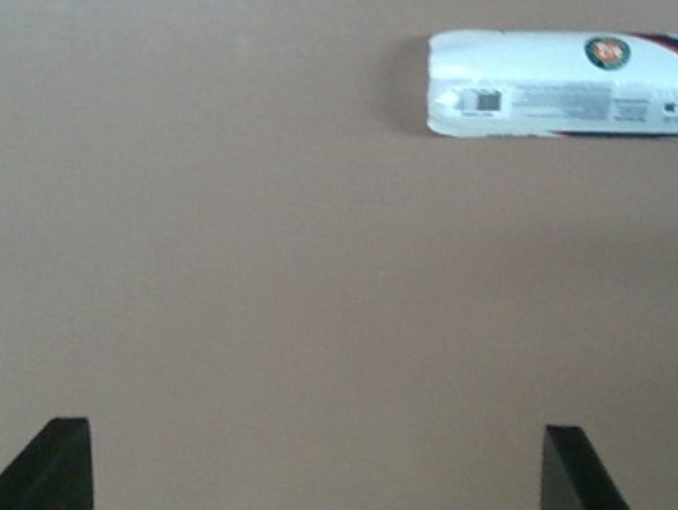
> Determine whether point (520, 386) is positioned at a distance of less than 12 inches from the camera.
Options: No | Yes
No
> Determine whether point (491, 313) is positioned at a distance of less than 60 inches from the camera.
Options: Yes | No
Yes
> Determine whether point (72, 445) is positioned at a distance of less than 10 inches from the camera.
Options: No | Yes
Yes
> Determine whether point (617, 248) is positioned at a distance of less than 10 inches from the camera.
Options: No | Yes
No
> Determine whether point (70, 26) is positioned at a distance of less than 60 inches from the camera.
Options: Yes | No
Yes
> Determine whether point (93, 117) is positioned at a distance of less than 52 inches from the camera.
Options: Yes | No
Yes
